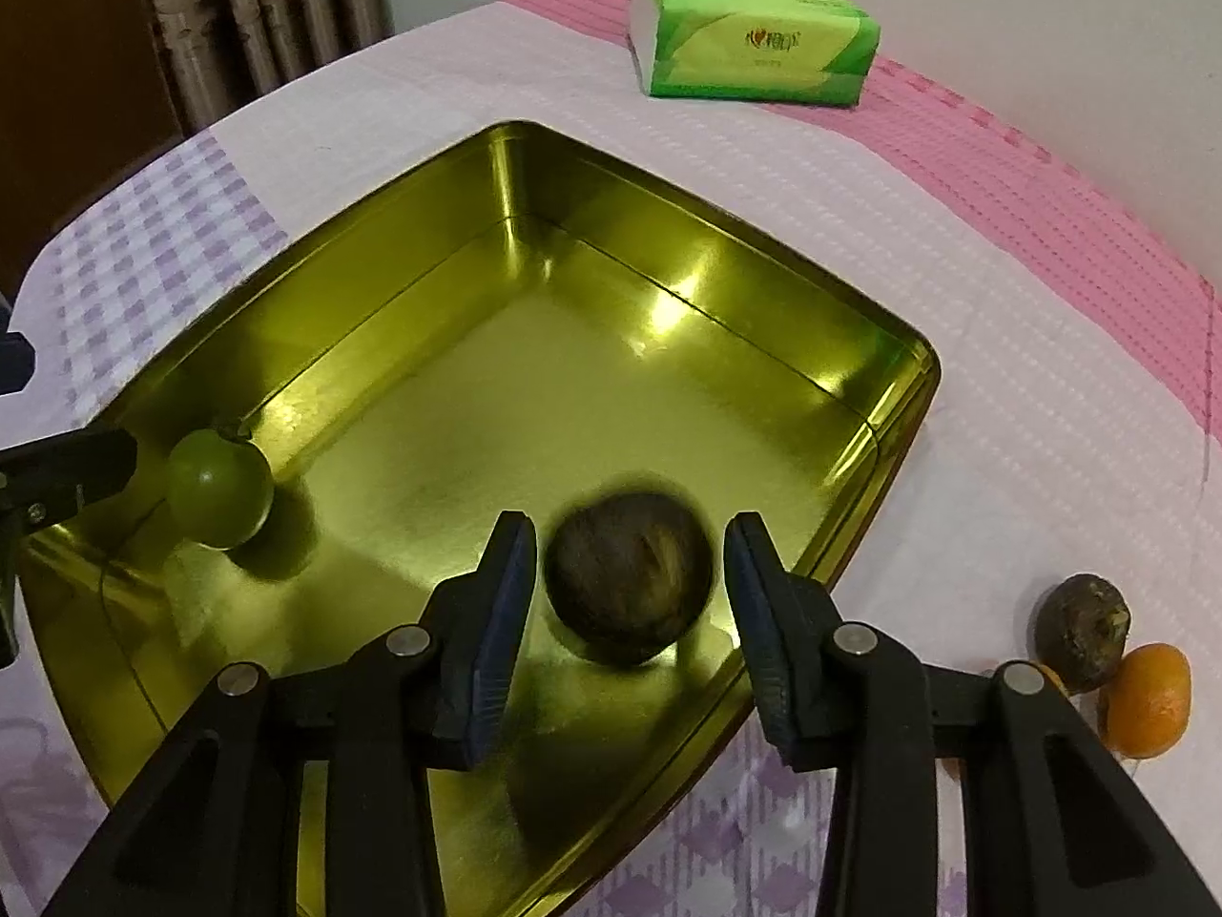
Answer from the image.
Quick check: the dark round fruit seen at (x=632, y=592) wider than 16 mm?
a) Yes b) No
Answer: a
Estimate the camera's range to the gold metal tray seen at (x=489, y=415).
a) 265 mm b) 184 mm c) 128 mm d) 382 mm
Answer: b
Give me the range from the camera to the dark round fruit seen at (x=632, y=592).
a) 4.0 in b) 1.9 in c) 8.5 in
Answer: a
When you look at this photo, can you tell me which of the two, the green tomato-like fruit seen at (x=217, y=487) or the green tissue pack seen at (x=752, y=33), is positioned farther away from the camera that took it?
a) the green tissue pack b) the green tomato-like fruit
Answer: a
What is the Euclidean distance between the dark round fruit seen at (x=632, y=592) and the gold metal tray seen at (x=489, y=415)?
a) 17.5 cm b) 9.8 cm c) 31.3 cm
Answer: b
